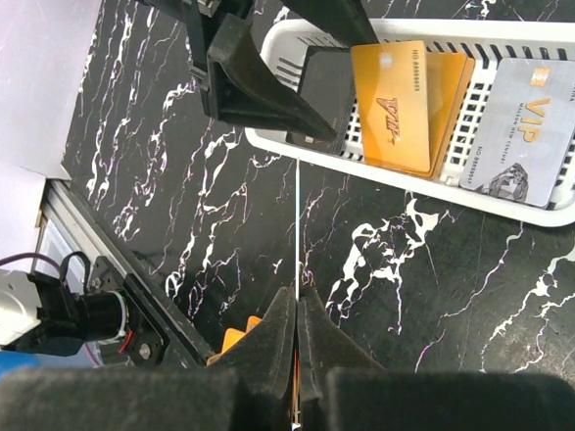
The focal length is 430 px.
> What forward distance along the tool axis separates the fingertips from the yellow-orange card @ (x=389, y=64)? Report lengths in cm.
18.8 cm
> What forward distance along the tool axis separates the fingertips from the thin whitish credit card @ (x=539, y=93)? Report lengths in cm.
14.9 cm
> State whether the yellow-orange card @ (x=389, y=64) appears left or right of the gripper.
right
> Give the lateral move that would center the gripper on the thin whitish credit card @ (x=539, y=93). Report lengths in cm.
right 14.8 cm
